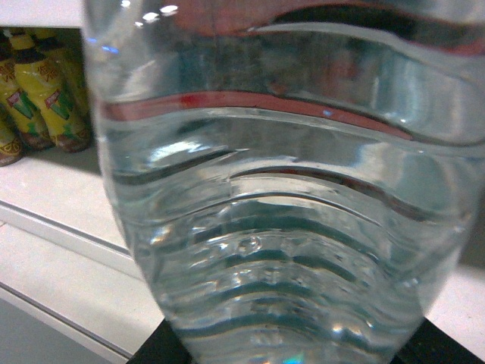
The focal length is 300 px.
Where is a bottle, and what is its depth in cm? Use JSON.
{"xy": [38, 73], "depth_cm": 47.7}
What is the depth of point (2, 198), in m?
0.488
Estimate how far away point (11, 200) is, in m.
0.484
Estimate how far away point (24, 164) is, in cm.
55.8
